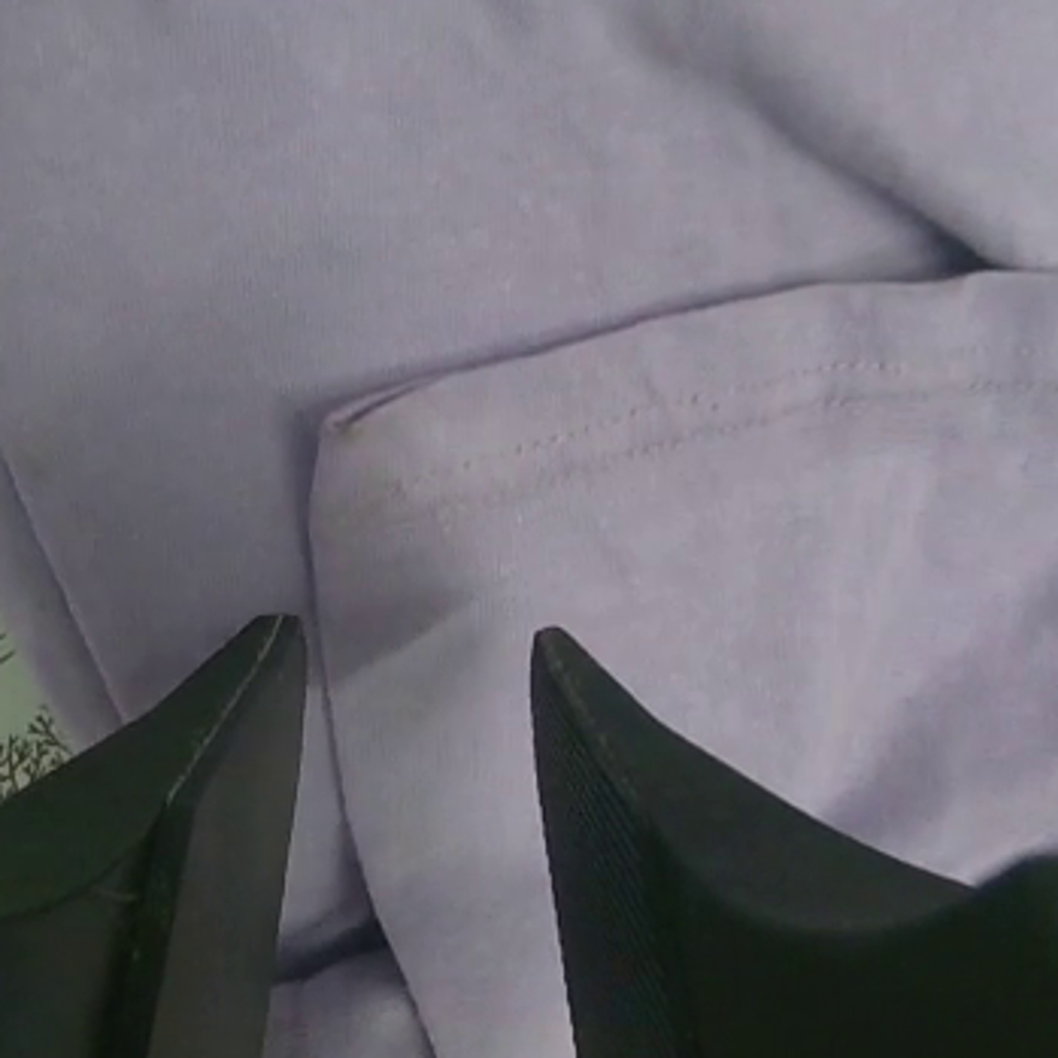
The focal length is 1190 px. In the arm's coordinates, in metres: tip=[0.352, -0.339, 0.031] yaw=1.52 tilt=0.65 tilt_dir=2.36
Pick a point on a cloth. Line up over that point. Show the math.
Cloth: at (398, 201)
Where the gripper would land: (362, 599)
Error right in the image ≈ 0.005 m
Error up in the image ≈ 0.052 m
Image right, in the arm's axes = (cos(yaw), sin(yaw)) = (cos(1.52), sin(1.52)) = (0.051, 0.999)
Image up, in the arm's axes = (-sin(yaw), cos(yaw)) = (-0.999, 0.051)
Move = error right × image right + error up × image up = 0.005 × (0.051, 0.999) + 0.052 × (-0.999, 0.051) = (-0.052, 0.008) m
New position = tip + move = (0.352, -0.339) + (-0.052, 0.008) = (0.300, -0.331) m
Length of the move = √((-0.052)² + 0.008²) = 0.053 m
Lined up already (within 0.02 m)? 0.053 ≥ 0.02, so no
